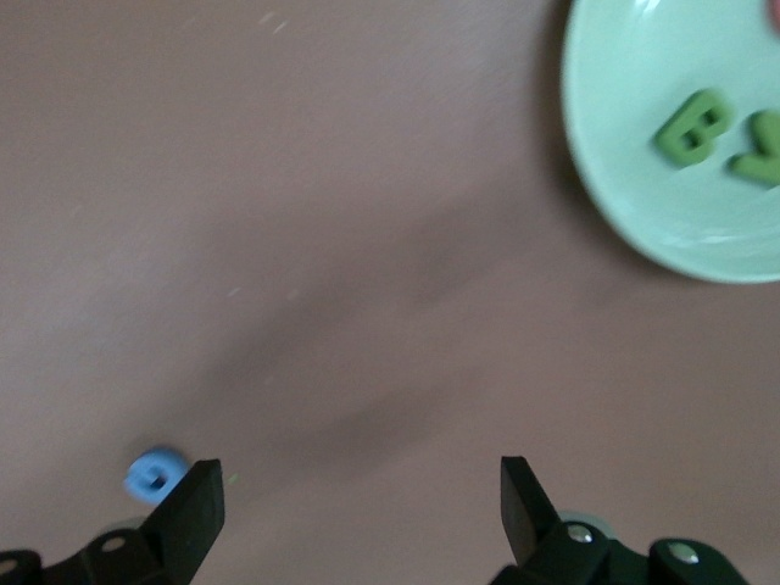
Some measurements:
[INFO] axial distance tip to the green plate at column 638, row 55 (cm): 7.1
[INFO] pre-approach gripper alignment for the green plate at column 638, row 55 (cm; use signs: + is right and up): (+12.5, +16.3)
